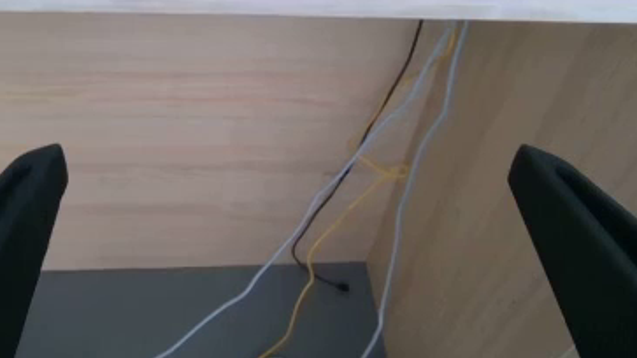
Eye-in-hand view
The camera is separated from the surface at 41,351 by 111.7 centimetres.
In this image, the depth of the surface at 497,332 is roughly 80.2 centimetres.
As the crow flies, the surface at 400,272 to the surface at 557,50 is 56.4 centimetres.
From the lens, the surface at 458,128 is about 90.5 centimetres away.
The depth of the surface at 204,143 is 101.0 centimetres.
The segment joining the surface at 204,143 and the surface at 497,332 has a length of 55.5 centimetres.
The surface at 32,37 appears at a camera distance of 80.3 centimetres.
